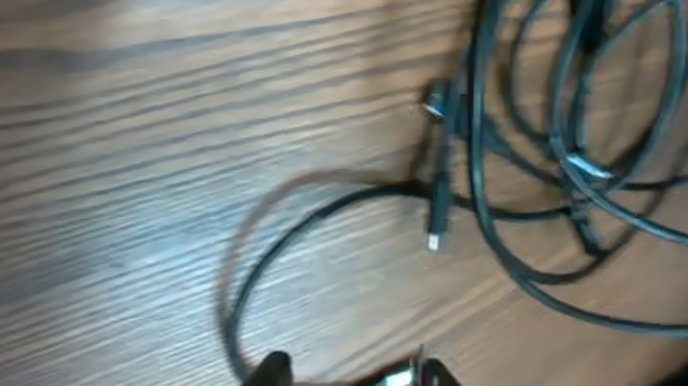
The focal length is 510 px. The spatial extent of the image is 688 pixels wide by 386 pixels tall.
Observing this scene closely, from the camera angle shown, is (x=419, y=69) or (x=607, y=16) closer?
(x=419, y=69)

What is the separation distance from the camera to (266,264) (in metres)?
0.205

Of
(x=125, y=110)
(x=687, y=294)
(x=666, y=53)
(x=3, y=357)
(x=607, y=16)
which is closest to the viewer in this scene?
(x=125, y=110)

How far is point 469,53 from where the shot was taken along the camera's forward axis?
0.196 metres

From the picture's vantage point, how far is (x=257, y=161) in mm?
183

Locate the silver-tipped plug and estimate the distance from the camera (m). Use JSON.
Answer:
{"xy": [397, 378], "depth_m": 0.270}

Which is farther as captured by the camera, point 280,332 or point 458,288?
point 458,288

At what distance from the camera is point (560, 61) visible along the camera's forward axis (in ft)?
0.711

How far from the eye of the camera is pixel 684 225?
12.51 inches

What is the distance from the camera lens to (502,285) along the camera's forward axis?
0.890ft

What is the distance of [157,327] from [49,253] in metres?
0.050

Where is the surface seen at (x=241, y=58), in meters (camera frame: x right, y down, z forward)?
(-0.033, -0.043, 0.165)

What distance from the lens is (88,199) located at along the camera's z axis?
166 mm

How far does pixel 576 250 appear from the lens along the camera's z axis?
28.4 centimetres

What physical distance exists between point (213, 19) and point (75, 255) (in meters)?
0.091

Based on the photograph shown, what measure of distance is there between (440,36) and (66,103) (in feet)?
0.418

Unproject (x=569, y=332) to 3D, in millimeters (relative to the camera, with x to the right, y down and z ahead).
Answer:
(146, 90, 320)
